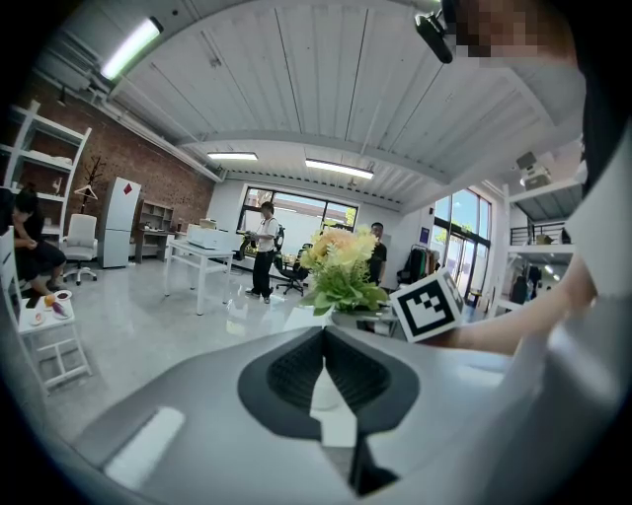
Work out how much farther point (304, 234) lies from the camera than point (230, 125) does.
2.33m

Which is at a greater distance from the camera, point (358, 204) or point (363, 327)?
point (358, 204)

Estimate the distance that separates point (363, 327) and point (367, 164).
3.09m

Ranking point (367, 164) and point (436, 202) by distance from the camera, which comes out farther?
point (436, 202)

